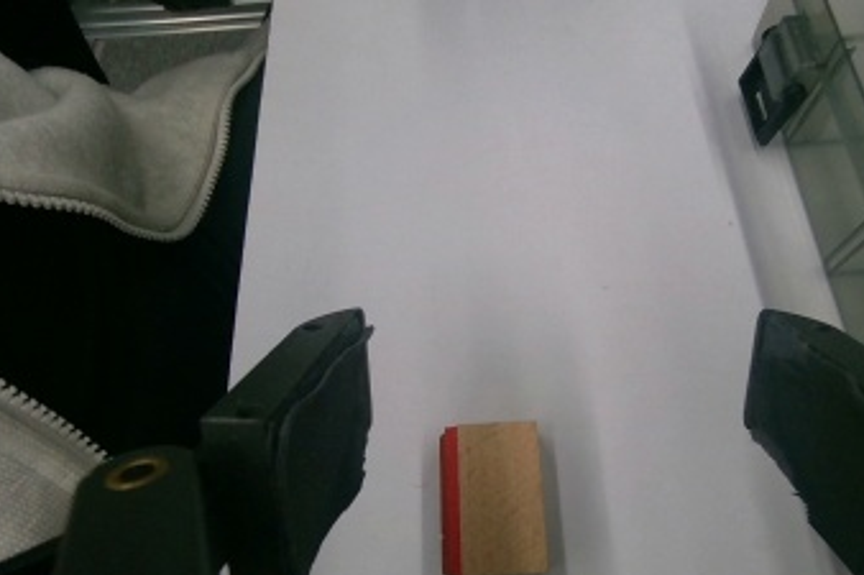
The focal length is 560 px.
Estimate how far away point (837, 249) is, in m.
0.160
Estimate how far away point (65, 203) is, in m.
0.181
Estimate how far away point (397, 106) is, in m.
0.198
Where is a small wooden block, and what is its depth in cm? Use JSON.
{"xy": [492, 499], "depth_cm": 13.2}
